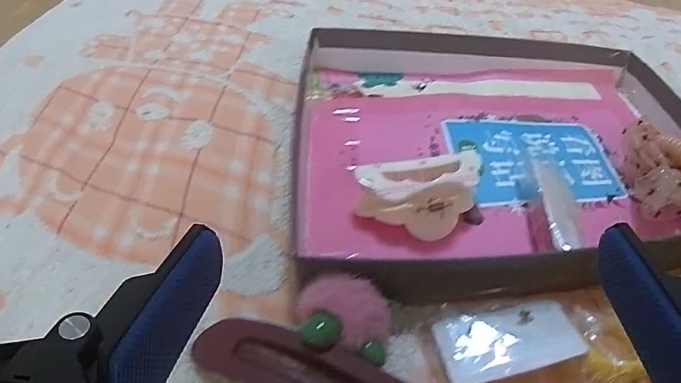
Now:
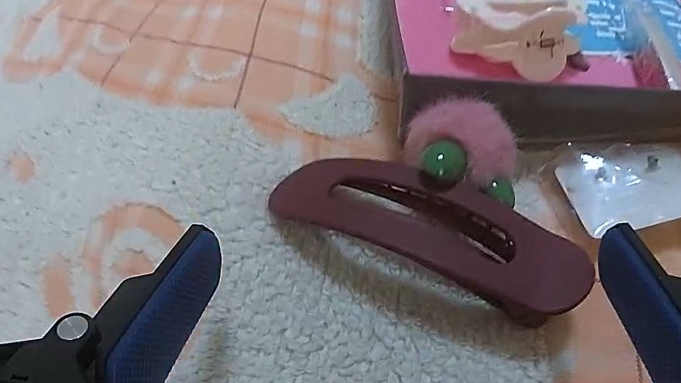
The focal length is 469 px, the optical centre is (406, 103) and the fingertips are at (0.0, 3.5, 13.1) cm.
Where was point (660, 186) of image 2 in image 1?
[529, 338]
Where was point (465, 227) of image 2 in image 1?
[341, 380]
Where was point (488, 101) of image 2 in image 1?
[364, 277]
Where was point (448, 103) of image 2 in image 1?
[329, 280]
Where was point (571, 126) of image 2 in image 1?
[452, 285]
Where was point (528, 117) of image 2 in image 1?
[411, 280]
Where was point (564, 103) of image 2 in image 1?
[445, 268]
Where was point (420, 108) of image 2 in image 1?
[309, 280]
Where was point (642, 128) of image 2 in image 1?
[523, 281]
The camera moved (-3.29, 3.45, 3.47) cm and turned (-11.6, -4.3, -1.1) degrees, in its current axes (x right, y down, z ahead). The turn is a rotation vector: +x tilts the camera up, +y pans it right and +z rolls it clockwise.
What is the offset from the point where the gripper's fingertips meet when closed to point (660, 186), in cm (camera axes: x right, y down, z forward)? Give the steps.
Same point in image 1: (529, 338)
Lens distortion: too large to triangulate
Depth by eye ≈ 16.5 cm
Right of the camera ≈ 10.1 cm
Down from the camera ≈ 3.3 cm
From the fingertips = (right, down, depth) - fingertips = (10.1, 3.3, 16.5) - (0.0, 3.5, 13.1) = (10.1, -0.2, 3.4) cm
Between the fingers? no
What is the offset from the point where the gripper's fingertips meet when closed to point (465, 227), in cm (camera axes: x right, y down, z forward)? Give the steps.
Same point in image 1: (341, 380)
Lens distortion: too large to triangulate
Depth by eye ≈ 14.0 cm
Right of the camera = (x - centre x) * depth / focal length = (465 - 406) * 14.0 / 469 = 1.8 cm
Down from the camera = (y - centre y) * depth / focal length = (227 - 103) * 14.0 / 469 = 3.7 cm
From the fingertips = (right, down, depth) - fingertips = (1.8, 3.7, 14.0) - (0.0, 3.5, 13.1) = (1.8, 0.2, 0.9) cm
Between the fingers? maybe
